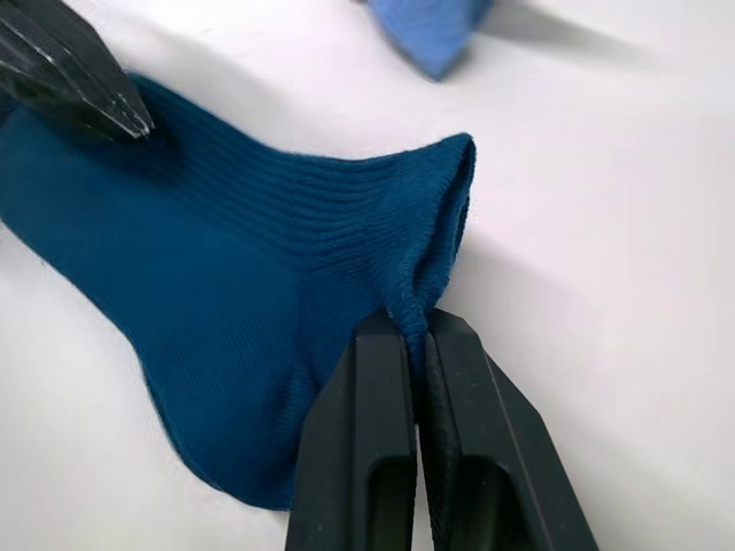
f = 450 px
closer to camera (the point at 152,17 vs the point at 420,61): the point at 420,61
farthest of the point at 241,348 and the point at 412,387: the point at 241,348
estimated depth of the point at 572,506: 6cm
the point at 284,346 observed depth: 11cm
